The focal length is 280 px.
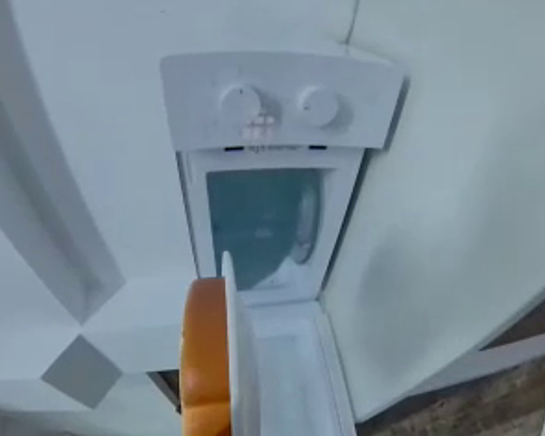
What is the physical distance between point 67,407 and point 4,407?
0.36 m

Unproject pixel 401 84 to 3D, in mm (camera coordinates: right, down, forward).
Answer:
(138, -151, 299)

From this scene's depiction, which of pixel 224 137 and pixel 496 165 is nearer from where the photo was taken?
pixel 496 165

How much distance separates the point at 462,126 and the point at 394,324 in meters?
0.25

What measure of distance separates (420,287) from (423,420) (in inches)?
55.00

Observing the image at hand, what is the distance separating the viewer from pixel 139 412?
1.52 m

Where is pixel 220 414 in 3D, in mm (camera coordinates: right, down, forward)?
(-19, 71, 84)

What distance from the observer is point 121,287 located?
885 mm

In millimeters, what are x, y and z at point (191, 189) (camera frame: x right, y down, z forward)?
(-104, -40, 364)

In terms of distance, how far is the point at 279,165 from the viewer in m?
0.37

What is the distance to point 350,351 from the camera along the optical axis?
0.45 m

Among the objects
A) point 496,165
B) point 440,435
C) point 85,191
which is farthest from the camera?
point 440,435

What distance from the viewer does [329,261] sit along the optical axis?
1.808 feet

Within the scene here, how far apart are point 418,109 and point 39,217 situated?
0.89 m

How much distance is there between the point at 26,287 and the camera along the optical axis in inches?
24.21

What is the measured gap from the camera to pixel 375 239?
1.294ft

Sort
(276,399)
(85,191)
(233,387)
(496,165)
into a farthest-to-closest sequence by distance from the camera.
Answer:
1. (85,191)
2. (276,399)
3. (496,165)
4. (233,387)

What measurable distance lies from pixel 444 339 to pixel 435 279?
0.06 meters

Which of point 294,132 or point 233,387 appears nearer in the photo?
point 233,387

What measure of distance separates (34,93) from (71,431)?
2.97m

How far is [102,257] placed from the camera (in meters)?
0.82

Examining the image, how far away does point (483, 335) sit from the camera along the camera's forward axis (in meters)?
0.20

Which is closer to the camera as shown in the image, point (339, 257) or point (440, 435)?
point (339, 257)
